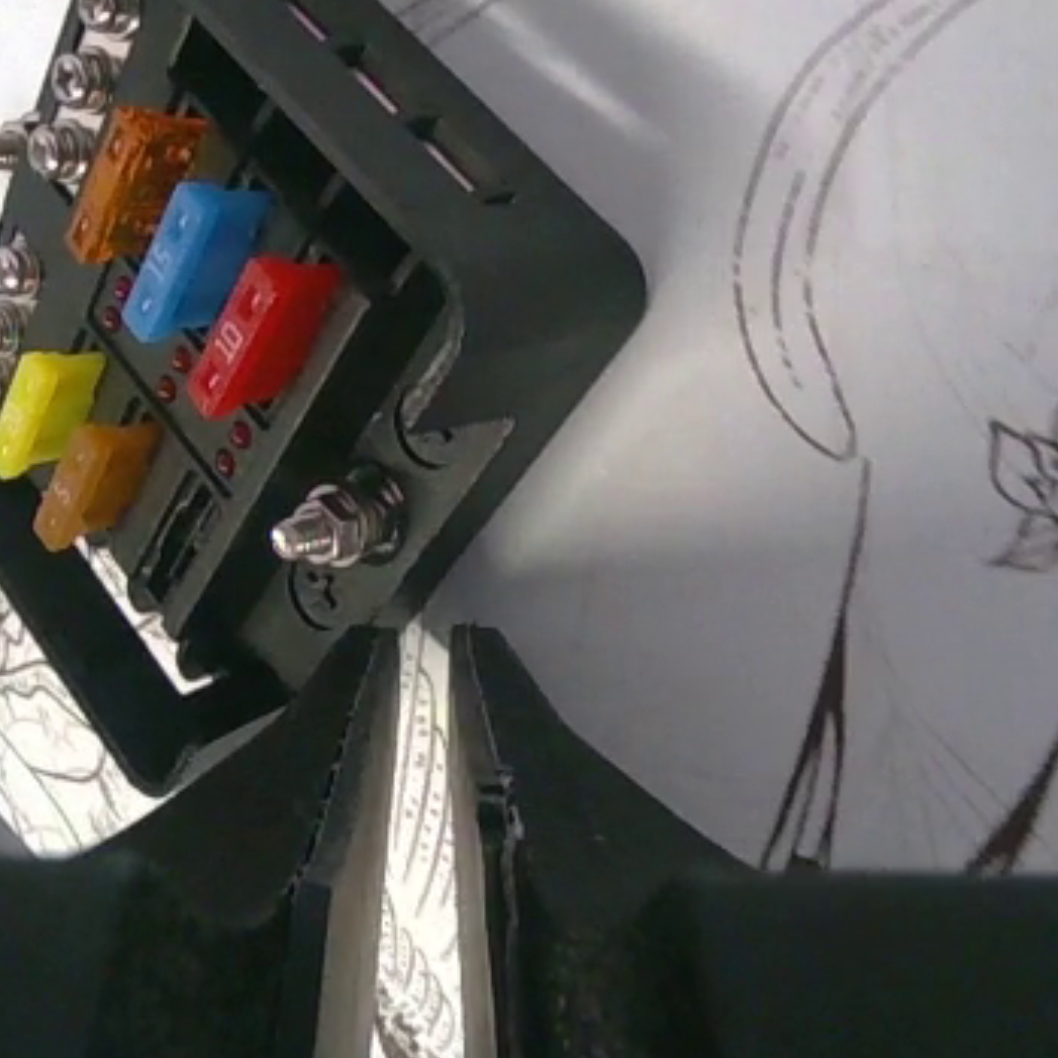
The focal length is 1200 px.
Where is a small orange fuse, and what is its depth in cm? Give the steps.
Pixel: (150, 143)
Endpoints: (98, 262), (165, 112)
Size in pixels = √((165 - 98)² + (262 - 112)²) = 164 px
Actual size ≈ 1.9 cm
Distance = focal length × actual size / size in pixels = 1200 × 1.9 / 164 = 13.9 cm
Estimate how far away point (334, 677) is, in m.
0.12
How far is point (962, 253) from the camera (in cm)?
10.7
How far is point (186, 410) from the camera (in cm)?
14.5
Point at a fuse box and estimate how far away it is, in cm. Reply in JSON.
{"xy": [280, 310], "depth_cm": 12.2}
